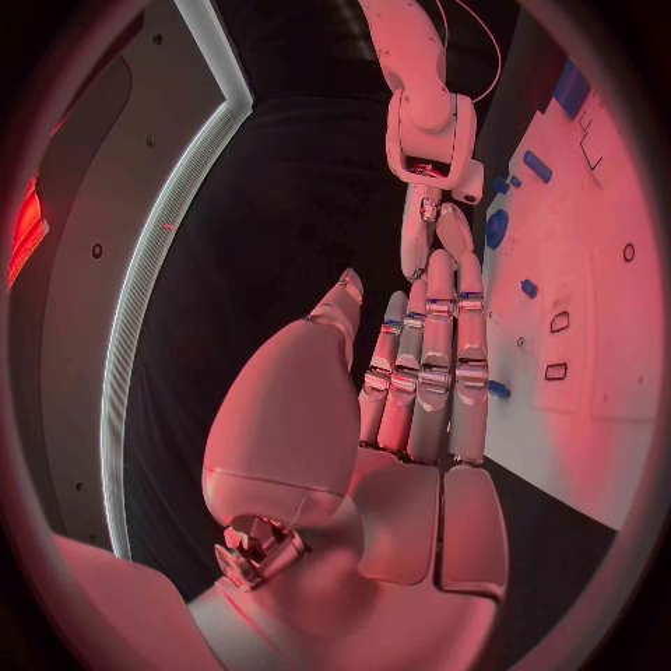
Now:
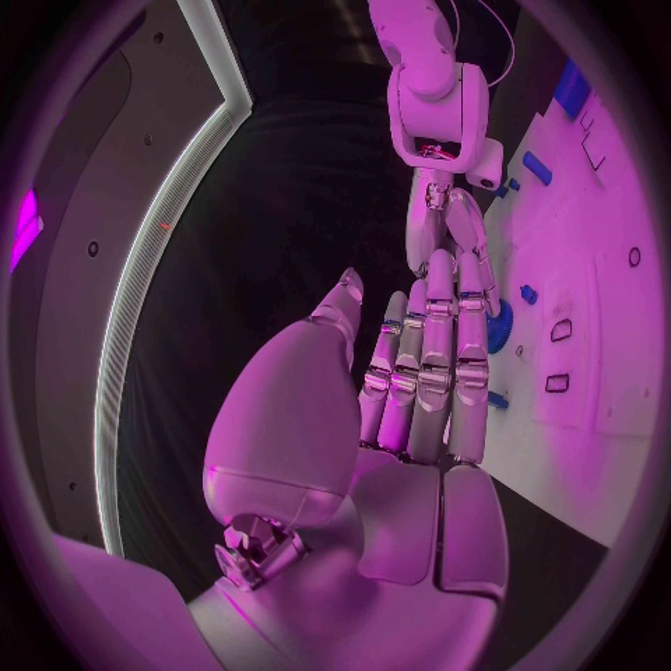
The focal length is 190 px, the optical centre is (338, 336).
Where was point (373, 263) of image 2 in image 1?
[376, 259]
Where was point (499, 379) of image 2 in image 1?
[501, 369]
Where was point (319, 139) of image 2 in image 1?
[320, 136]
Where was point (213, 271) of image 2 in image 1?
[216, 270]
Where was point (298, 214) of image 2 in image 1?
[300, 212]
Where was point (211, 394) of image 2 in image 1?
[216, 392]
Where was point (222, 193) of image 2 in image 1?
[224, 192]
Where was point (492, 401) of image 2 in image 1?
[495, 391]
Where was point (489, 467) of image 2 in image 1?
[492, 455]
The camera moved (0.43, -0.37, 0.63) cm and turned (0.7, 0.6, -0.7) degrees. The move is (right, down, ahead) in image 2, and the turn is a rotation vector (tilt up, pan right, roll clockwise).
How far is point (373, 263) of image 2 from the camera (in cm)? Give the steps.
In image 1: (376, 259)
Lens distortion: too large to triangulate
Estimated depth ≈ 59.9 cm
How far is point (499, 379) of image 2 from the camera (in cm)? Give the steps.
In image 1: (501, 369)
Lens distortion: too large to triangulate
Estimated depth ≈ 17.4 cm
